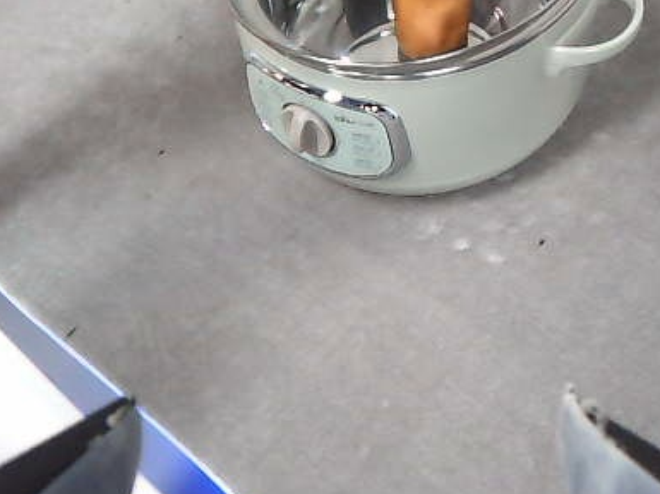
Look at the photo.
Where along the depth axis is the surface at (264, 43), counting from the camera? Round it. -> 47 centimetres
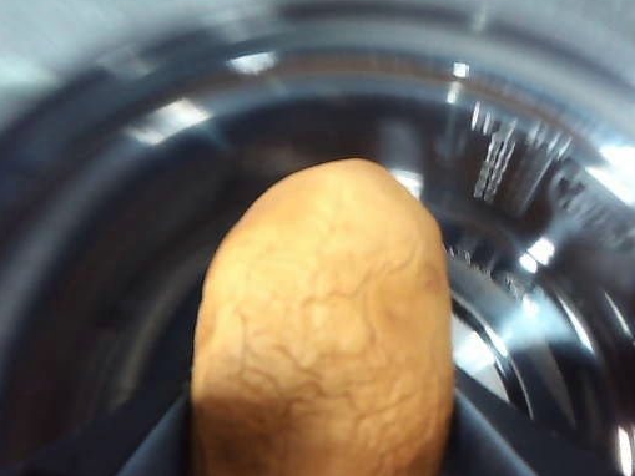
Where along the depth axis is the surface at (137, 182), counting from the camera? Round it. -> 17 centimetres
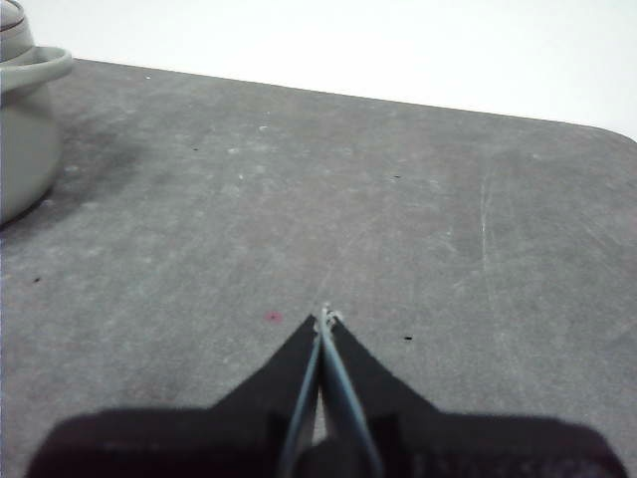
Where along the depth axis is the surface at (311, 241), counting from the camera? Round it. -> 37 centimetres
